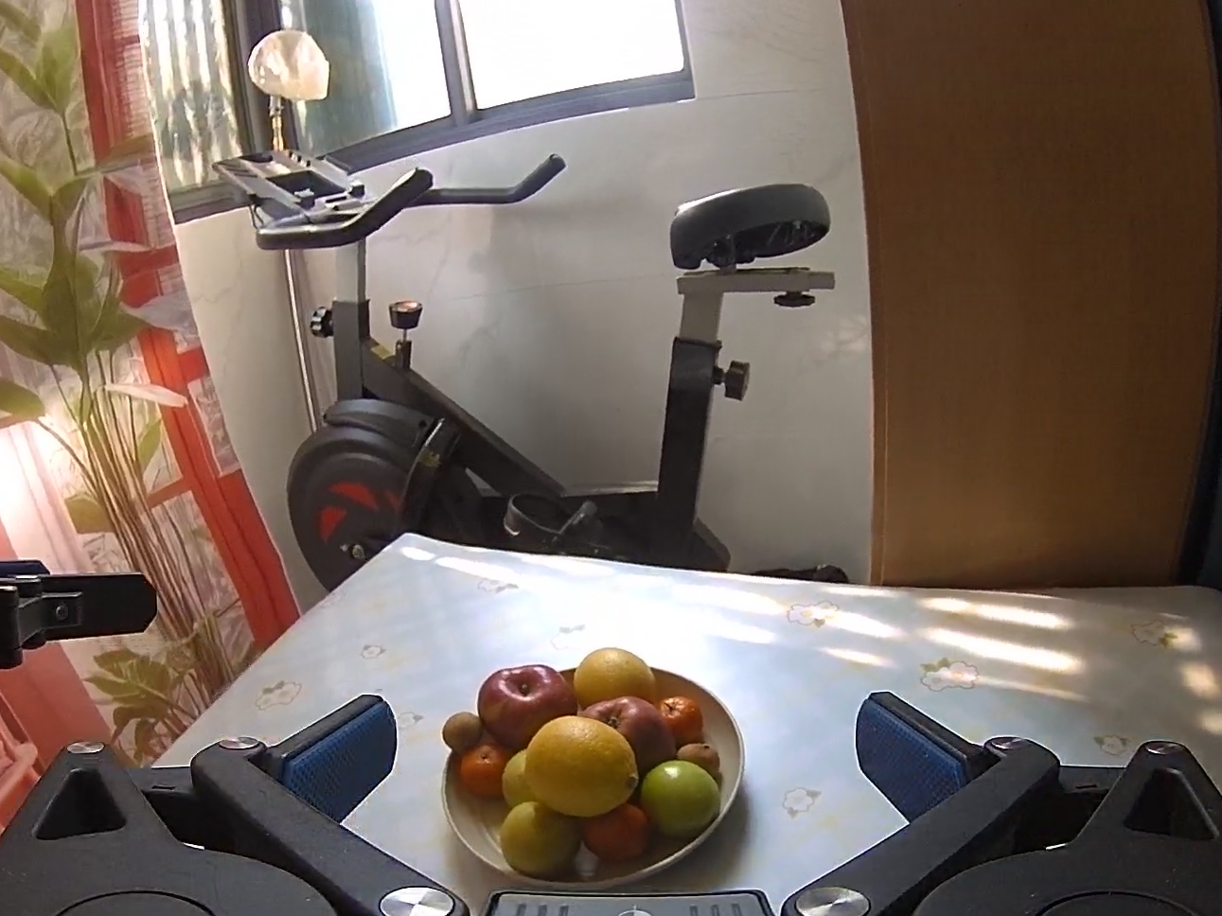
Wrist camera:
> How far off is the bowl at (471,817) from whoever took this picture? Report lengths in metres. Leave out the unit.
0.428
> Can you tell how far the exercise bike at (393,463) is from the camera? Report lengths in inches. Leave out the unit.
45.6
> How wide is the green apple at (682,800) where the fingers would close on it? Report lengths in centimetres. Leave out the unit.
4.3
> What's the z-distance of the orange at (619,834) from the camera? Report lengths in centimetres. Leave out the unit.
37.7
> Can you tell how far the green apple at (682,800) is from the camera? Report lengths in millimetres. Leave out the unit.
384
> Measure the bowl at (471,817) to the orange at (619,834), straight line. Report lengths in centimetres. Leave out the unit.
11.1
